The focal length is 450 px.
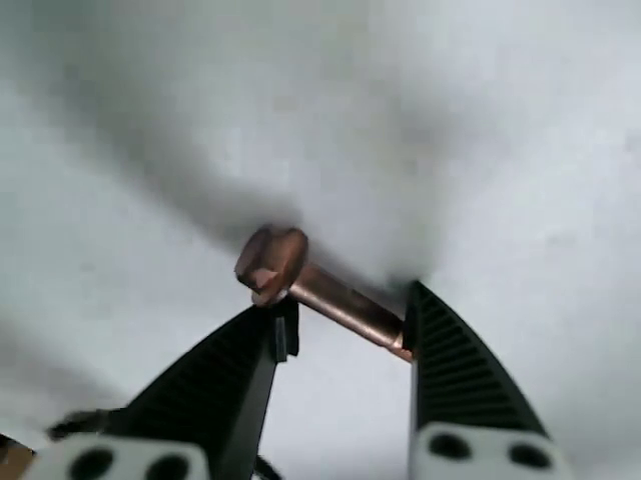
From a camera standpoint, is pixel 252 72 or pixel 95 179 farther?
pixel 95 179

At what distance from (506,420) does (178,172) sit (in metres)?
0.094

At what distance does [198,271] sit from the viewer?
0.147 m

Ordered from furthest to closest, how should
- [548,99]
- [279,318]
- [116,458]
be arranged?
[279,318]
[548,99]
[116,458]

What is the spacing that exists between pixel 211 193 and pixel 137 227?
0.030 meters

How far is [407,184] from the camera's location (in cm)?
11.3

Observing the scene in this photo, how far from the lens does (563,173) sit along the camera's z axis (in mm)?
105

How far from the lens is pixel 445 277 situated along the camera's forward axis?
0.439ft

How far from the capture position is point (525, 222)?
0.116 metres

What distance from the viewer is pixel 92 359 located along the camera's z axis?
20.6cm

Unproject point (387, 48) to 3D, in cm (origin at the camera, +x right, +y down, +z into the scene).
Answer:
(1.5, -3.8, 9.2)

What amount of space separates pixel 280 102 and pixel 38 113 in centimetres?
6.2

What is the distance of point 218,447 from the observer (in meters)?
0.081

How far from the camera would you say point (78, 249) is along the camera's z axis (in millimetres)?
148

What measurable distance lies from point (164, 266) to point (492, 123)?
10.5 centimetres

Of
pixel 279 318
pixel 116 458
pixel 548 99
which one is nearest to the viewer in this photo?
pixel 116 458

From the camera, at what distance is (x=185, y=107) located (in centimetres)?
10.6

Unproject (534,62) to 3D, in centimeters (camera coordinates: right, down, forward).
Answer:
(4.4, -3.4, 9.0)

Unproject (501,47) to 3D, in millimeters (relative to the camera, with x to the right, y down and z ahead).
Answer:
(37, -37, 89)

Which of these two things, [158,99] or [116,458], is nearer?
[116,458]

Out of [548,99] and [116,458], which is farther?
[548,99]

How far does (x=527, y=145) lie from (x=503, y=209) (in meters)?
0.018
